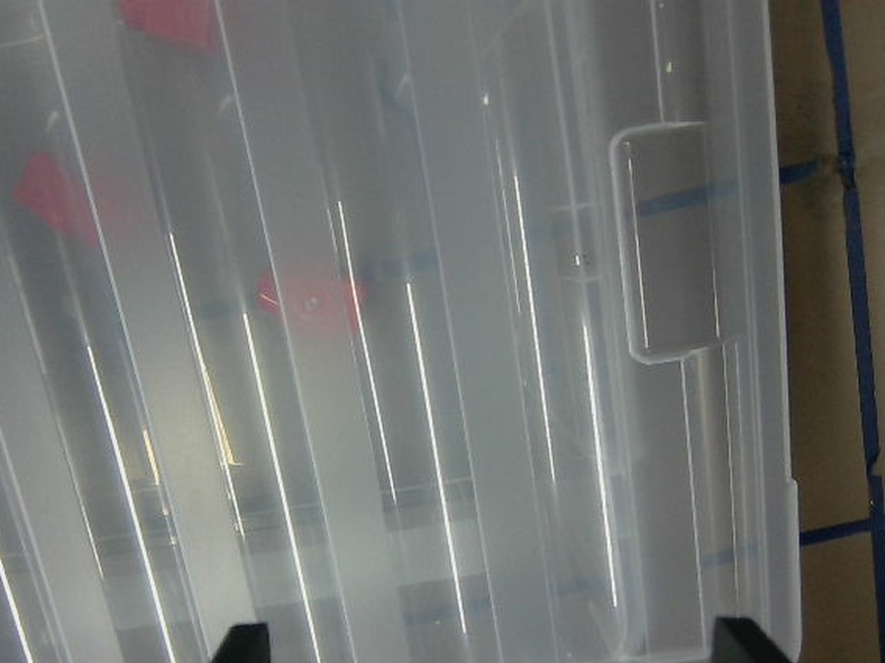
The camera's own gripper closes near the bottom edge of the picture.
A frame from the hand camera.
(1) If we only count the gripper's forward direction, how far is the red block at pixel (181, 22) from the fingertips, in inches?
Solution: Approx. 4.4 in.
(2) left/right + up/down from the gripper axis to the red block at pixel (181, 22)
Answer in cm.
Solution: The in-plane displacement from the gripper axis to the red block at pixel (181, 22) amounts to 10.1 cm left and 17.4 cm up.
